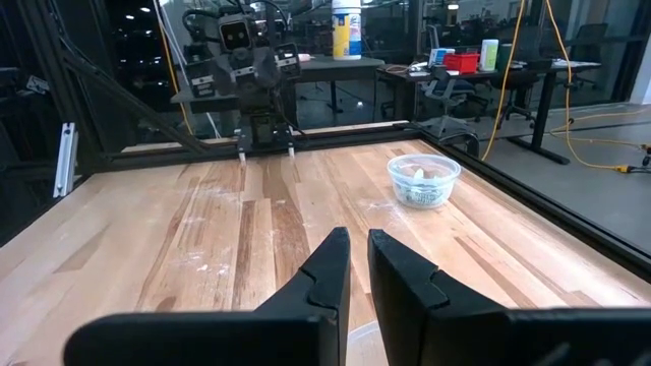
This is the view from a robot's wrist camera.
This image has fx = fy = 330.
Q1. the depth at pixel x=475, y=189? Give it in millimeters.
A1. ~539 millimeters

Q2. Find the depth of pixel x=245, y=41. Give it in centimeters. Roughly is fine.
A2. ~54 centimeters

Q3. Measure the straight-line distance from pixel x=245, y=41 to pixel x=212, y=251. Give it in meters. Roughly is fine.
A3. ~0.34 meters

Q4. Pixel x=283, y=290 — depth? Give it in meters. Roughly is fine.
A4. ~0.07 meters

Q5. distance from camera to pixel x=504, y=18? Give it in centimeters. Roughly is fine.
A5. ~341 centimeters

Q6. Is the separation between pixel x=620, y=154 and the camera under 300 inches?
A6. yes

